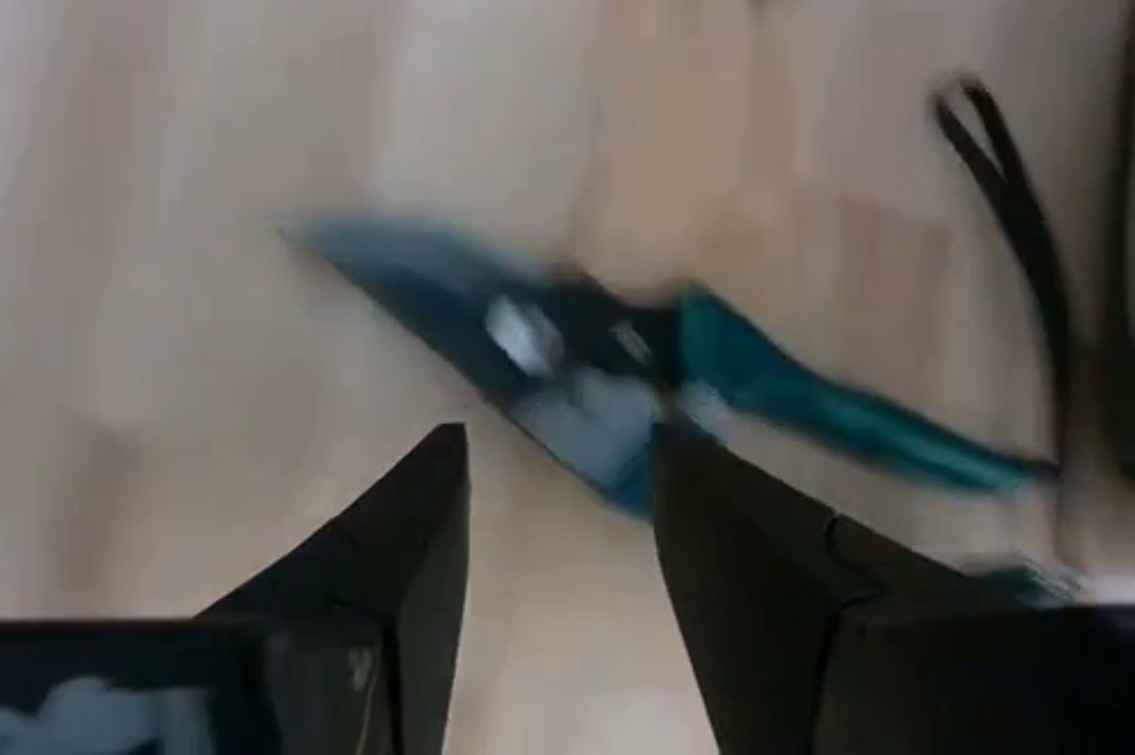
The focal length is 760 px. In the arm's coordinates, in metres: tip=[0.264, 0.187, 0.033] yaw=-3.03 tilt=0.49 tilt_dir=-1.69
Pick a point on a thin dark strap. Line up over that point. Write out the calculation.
Thin dark strap: at (1000, 176)
Spot straight below the gripper: (531, 453)
Error right in the image ≈ 0.118 m
Error up in the image ≈ 0.066 m
Image right, in the arm's axes = (cos(yaw), sin(yaw)) = (cos(-3.03), sin(-3.03)) = (-0.994, -0.111)
Image up, in the arm's axes = (-sin(yaw), cos(yaw)) = (0.111, -0.994)
Move = error right · image right + error up · image up = 0.118 · (-0.994, -0.111) + 0.066 · (0.111, -0.994) = (-0.110, -0.079) m
Goal = tip + move = (0.264, 0.187) + (-0.110, -0.079) = (0.154, 0.108) m
Length of the move = √((-0.110)² + (-0.079)²) = 0.135 m
Lined up already (within 0.02 m)? 0.135 ≥ 0.02, so no
